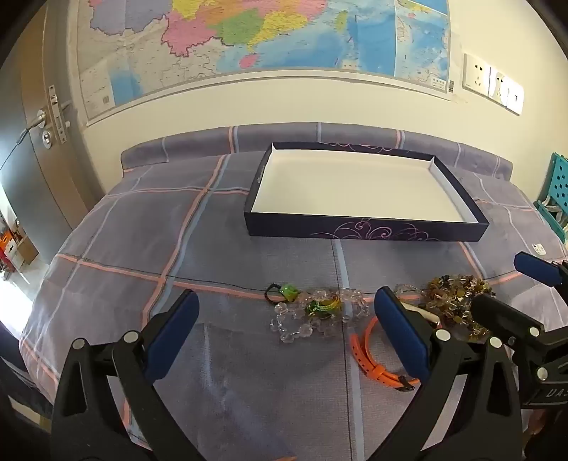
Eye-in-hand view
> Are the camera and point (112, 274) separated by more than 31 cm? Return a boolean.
false
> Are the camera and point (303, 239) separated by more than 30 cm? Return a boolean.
false
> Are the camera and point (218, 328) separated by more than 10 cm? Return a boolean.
true
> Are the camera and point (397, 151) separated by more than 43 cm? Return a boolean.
false
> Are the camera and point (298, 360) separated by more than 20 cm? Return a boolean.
false
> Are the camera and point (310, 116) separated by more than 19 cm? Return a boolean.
true
